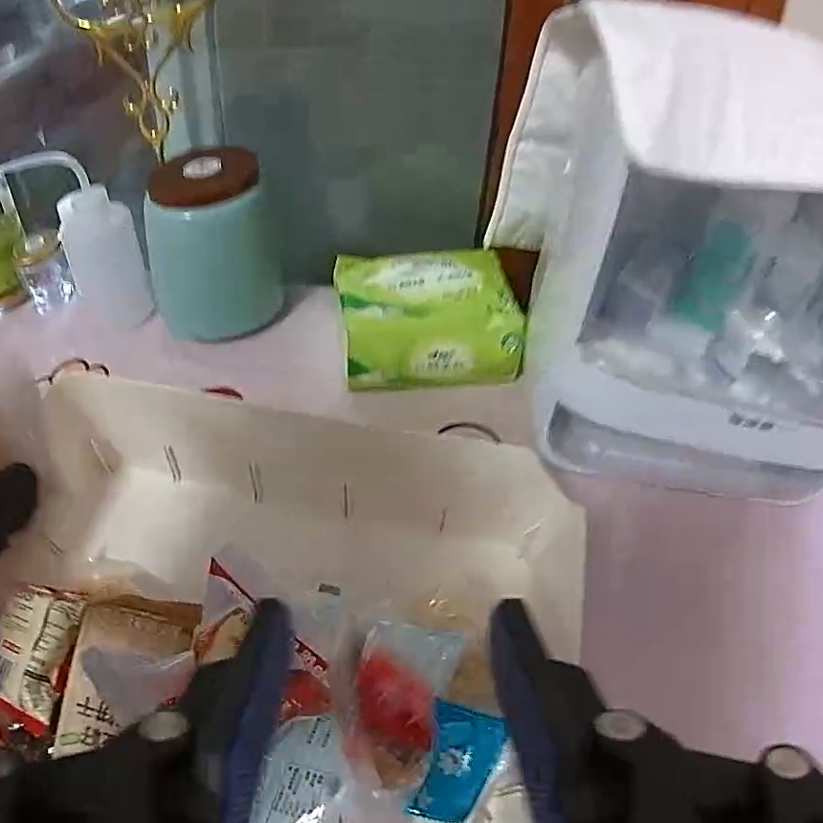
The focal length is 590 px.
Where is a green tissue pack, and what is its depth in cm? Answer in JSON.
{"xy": [431, 321], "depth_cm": 38.8}
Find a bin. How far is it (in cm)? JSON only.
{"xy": [488, 507], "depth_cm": 32.6}
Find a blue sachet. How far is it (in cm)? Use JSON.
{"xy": [459, 761], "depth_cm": 23.5}
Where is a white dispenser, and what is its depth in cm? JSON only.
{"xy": [751, 301], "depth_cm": 26.4}
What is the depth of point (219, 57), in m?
0.372
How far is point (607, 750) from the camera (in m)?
0.071
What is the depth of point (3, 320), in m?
0.476
